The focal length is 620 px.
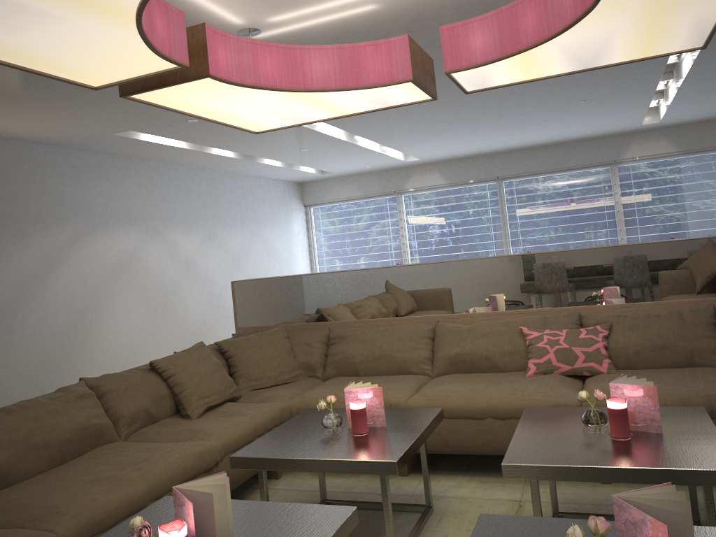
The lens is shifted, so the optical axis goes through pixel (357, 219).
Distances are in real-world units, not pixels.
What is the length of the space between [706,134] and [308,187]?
6432 millimetres

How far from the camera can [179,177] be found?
317 inches

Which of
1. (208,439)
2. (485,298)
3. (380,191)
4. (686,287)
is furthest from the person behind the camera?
(380,191)

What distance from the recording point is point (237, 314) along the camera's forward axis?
432cm

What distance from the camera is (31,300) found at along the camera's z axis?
5770 millimetres

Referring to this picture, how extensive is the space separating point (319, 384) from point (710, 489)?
2.14m

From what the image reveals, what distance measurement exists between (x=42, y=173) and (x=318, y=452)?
500 cm

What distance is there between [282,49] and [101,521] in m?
2.03

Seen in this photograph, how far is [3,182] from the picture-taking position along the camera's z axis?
565cm

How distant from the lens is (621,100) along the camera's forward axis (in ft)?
22.6

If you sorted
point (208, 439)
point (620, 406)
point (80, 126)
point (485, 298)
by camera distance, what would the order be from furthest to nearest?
point (80, 126)
point (485, 298)
point (208, 439)
point (620, 406)

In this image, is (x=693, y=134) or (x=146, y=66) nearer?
(x=146, y=66)

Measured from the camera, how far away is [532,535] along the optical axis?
1.45 m

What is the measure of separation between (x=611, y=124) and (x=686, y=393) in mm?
6491

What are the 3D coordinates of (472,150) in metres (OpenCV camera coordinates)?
(1.76, -1.07, 9.52)

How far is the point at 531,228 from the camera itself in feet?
32.5

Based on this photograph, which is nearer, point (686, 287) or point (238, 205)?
point (686, 287)

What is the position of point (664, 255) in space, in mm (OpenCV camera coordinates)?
(1661, 193, 3348)

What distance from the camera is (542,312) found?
11.7ft

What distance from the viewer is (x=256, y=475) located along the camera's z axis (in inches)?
127

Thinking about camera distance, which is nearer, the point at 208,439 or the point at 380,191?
the point at 208,439

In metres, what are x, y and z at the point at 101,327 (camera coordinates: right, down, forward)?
(-2.71, 1.14, 6.52)

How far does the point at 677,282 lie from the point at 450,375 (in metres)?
1.32
